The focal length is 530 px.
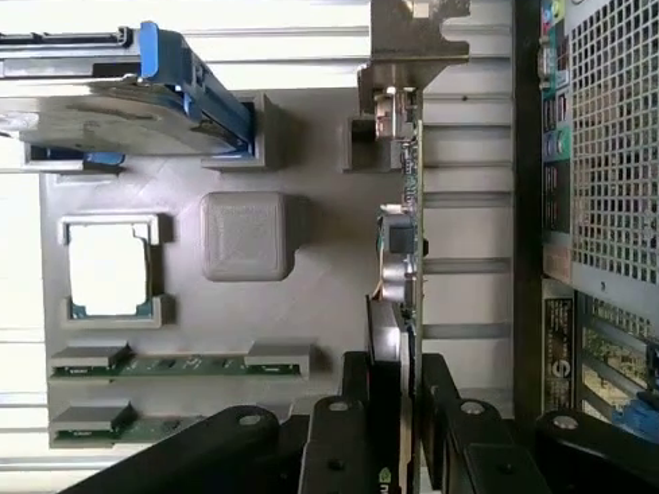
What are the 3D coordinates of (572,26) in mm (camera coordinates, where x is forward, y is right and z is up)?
(245, 117, 107)

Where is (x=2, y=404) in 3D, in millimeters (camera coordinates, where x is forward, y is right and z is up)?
(341, -204, -98)

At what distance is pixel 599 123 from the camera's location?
0.225 metres

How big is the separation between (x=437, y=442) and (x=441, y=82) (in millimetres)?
244

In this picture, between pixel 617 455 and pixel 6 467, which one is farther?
pixel 6 467

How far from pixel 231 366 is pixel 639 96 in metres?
0.241

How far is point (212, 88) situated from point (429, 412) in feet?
0.474

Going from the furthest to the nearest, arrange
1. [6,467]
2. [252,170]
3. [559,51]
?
[6,467], [252,170], [559,51]

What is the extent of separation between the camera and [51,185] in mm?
319

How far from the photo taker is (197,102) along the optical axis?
184 millimetres

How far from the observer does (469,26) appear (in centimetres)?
30.5

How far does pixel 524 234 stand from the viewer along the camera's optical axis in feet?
0.968

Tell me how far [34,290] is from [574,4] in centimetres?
34.0

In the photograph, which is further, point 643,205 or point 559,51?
point 559,51

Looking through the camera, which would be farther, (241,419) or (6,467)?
(6,467)

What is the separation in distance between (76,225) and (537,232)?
264 millimetres

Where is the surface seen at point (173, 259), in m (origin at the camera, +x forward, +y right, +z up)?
(0.321, -0.093, -0.007)

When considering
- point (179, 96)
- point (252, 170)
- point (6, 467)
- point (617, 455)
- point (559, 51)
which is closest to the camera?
point (617, 455)

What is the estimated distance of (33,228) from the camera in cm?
32.6

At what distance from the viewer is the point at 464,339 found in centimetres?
32.2

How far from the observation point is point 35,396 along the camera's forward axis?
0.338 m

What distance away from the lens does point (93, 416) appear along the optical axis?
0.311 meters

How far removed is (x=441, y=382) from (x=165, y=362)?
0.222 metres
